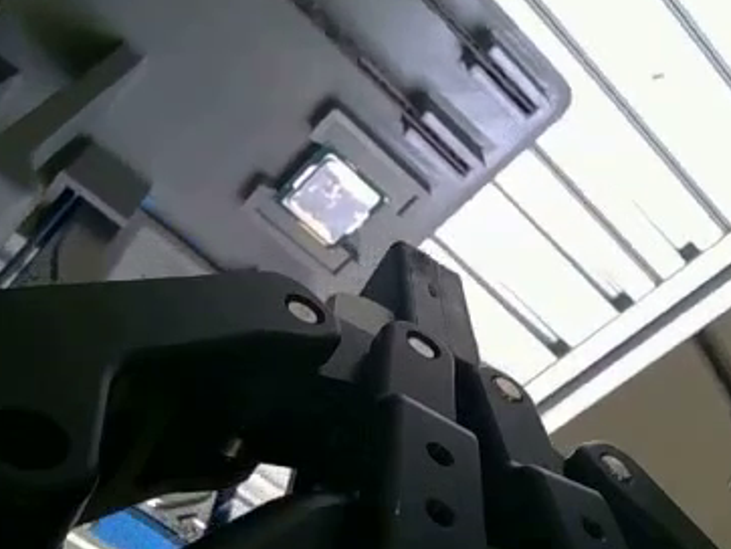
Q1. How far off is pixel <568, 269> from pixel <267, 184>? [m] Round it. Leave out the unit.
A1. 0.15

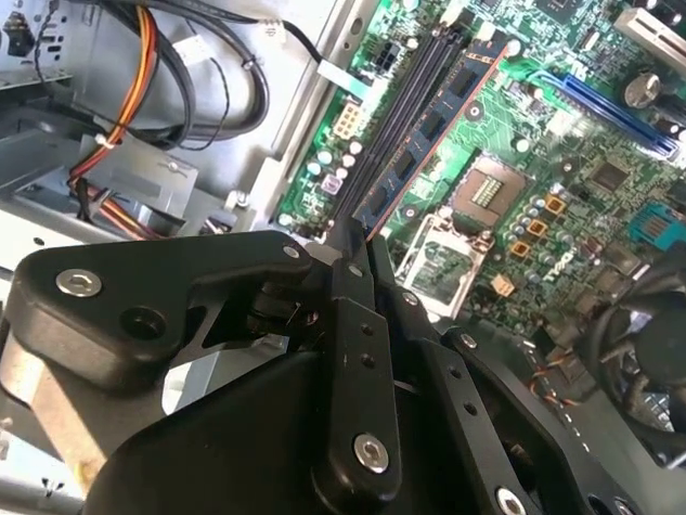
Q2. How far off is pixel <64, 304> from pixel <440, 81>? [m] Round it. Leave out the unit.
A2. 0.24

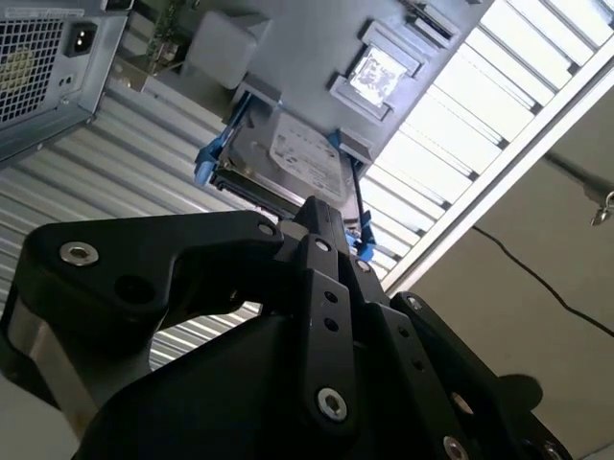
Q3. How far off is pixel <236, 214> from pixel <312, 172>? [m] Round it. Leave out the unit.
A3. 0.16

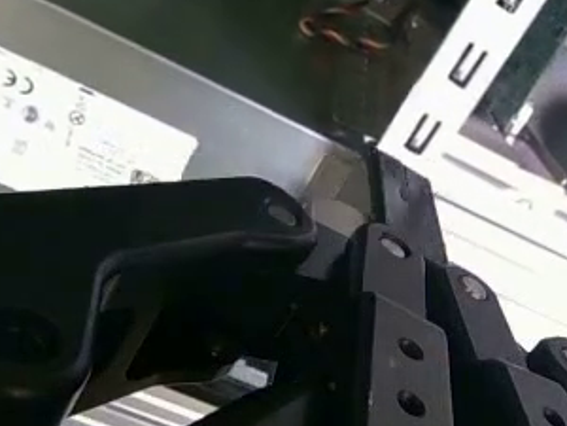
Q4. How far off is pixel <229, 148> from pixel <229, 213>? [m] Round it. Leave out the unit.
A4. 0.12

